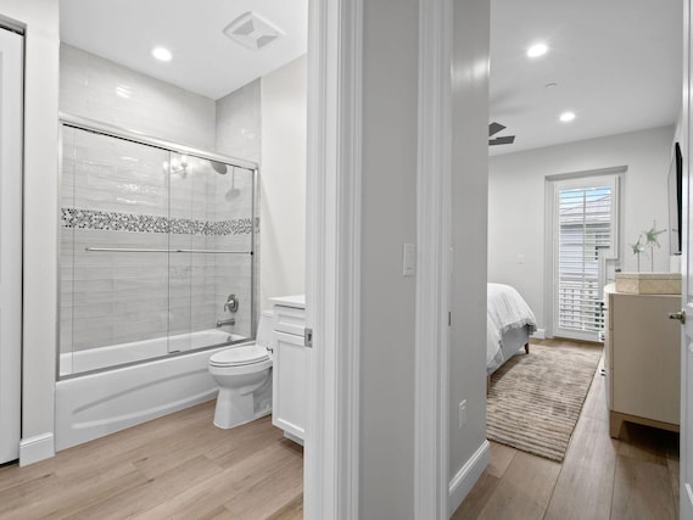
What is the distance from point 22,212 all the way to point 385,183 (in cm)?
192

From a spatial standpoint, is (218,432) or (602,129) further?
(602,129)

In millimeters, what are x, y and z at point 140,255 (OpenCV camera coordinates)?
(-1747, -41, 3055)

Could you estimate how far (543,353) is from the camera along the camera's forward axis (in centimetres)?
422

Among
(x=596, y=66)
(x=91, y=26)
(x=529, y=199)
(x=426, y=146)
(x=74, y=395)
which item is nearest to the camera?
(x=426, y=146)

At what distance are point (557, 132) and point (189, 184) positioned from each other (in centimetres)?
417

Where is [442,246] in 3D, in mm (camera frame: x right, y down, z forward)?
(337, -47, 1317)

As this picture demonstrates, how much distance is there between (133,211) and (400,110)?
267 cm

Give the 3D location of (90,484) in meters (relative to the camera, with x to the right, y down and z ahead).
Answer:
(-1.20, 1.05, 1.68)

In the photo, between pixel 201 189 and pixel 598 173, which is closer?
pixel 201 189

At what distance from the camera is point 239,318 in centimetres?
322

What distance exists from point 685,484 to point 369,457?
1.03m

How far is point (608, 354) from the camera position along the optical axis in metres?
2.33

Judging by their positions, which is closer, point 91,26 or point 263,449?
point 263,449

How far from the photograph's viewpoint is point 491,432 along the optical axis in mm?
2313

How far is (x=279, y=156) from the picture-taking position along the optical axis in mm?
3131

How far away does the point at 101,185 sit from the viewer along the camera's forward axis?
2.81 m

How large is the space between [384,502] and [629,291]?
1.96 metres

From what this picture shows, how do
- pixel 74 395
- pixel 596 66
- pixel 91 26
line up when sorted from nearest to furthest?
1. pixel 74 395
2. pixel 91 26
3. pixel 596 66

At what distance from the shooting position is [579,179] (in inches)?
193

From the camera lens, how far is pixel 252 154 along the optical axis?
10.7 ft

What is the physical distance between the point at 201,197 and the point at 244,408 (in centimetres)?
186

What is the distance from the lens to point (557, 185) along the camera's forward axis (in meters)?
5.05
